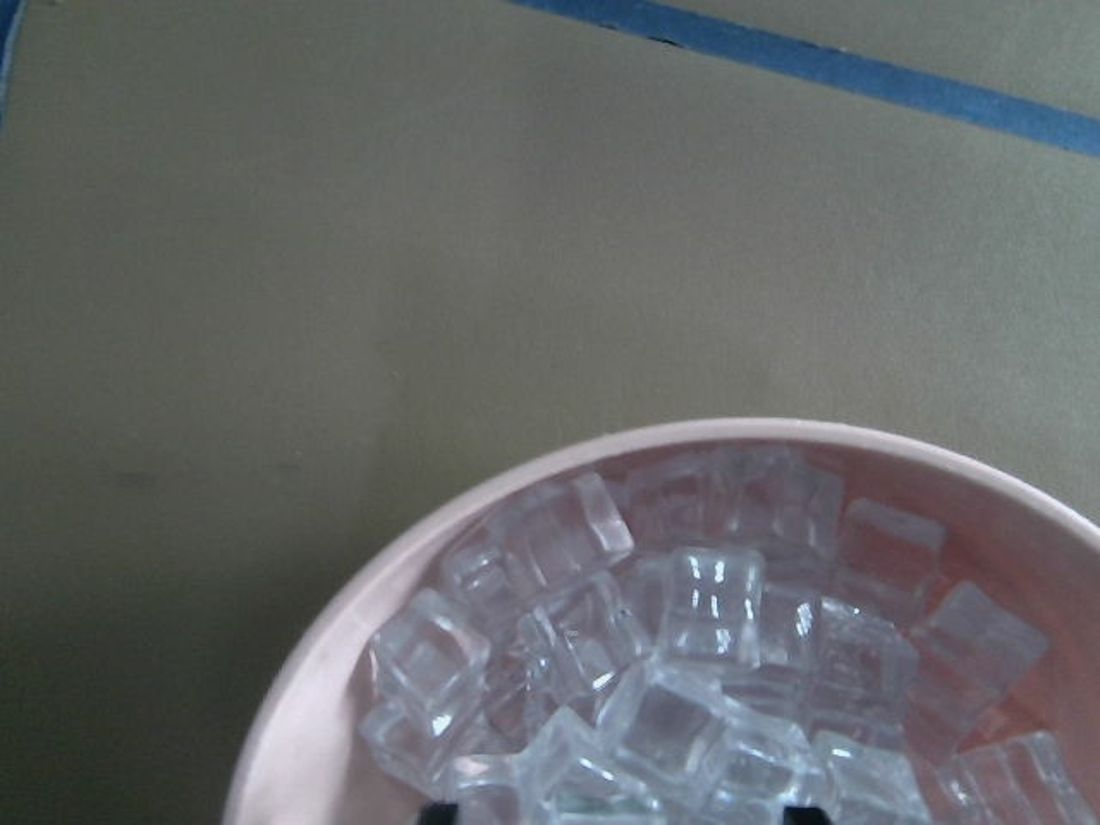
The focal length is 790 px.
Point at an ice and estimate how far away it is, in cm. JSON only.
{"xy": [975, 648], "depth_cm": 18.6}
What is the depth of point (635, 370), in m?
0.24
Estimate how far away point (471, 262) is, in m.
0.24
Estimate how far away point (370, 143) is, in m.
0.24
